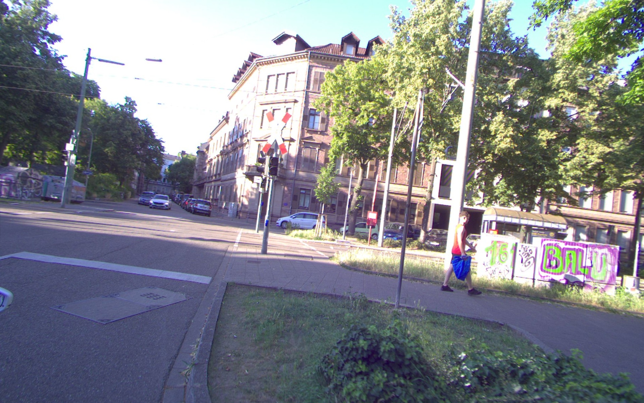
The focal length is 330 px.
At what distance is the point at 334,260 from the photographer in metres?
10.1

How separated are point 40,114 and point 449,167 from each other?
34.9 m

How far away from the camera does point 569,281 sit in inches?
342

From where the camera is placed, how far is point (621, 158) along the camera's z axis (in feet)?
59.1

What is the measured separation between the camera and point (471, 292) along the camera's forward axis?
24.5 feet

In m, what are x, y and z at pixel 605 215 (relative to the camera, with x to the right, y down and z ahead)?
(28.64, 0.49, 33.59)

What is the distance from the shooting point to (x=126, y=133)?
142 feet

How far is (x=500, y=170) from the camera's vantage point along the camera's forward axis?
21.5 meters

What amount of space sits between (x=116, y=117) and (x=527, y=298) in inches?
1964

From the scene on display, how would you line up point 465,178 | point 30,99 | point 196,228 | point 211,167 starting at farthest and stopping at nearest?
point 211,167, point 30,99, point 196,228, point 465,178

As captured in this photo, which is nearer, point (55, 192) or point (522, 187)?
point (522, 187)

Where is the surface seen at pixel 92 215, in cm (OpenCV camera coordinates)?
(-1122, 25, 1607)

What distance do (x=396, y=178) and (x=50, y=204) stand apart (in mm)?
27291

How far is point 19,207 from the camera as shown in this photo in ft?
53.3

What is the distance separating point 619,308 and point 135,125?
166ft

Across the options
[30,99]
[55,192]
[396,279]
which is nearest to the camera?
[396,279]

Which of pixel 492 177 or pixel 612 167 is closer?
pixel 612 167

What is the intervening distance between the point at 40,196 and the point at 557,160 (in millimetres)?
29169

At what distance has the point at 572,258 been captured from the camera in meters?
8.71

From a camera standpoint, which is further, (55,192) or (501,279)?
(55,192)

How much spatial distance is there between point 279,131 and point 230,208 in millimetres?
29465

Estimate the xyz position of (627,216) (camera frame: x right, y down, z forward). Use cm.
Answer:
(3098, 56, 3371)

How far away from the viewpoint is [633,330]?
6249 millimetres
